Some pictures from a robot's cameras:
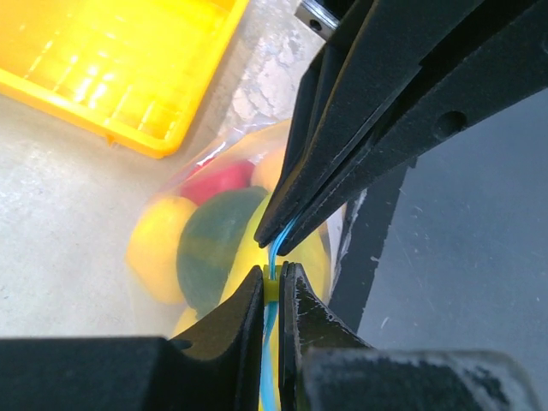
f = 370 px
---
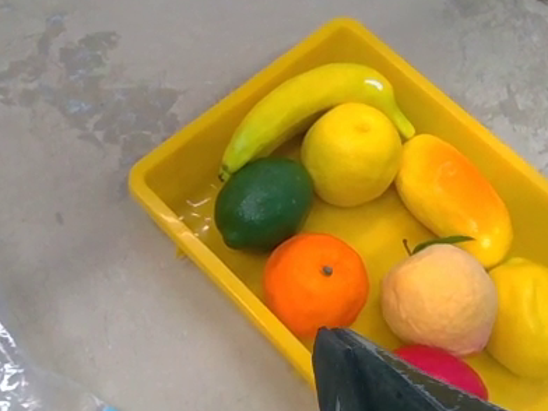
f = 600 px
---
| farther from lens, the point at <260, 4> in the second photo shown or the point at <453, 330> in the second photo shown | the point at <260, 4> in the second photo shown |
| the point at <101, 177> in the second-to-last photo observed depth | 15 inches |
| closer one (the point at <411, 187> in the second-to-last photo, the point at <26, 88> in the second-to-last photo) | the point at <26, 88> in the second-to-last photo |
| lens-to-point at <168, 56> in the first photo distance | 17 inches |
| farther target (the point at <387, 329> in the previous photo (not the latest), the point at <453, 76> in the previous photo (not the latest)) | the point at <387, 329> in the previous photo (not the latest) |
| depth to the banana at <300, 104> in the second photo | 19 inches |
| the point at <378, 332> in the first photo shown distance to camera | 16 inches |
